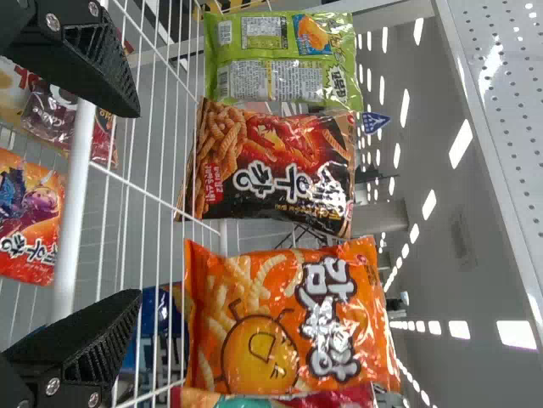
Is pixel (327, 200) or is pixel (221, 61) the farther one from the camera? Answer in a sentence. It's pixel (221, 61).
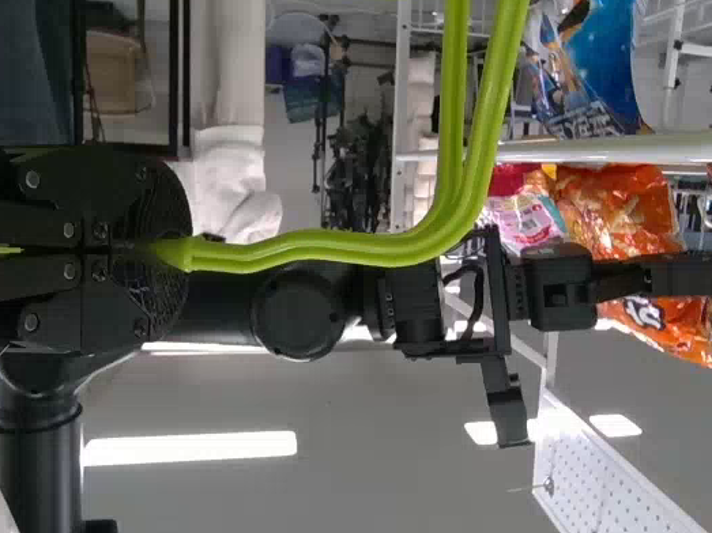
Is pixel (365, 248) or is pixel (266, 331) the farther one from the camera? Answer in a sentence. It's pixel (266, 331).
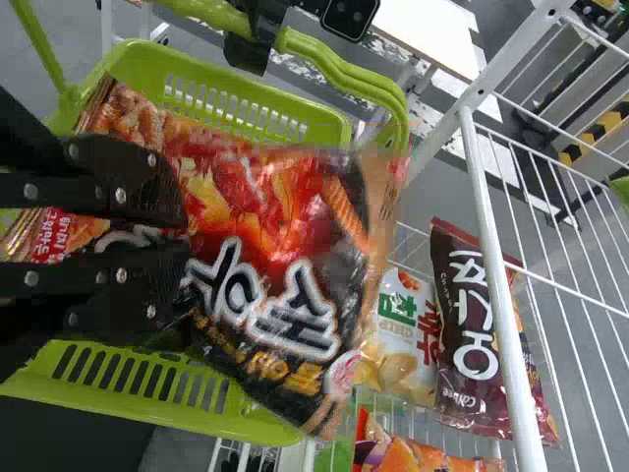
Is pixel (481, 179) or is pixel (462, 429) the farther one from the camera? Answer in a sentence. It's pixel (462, 429).
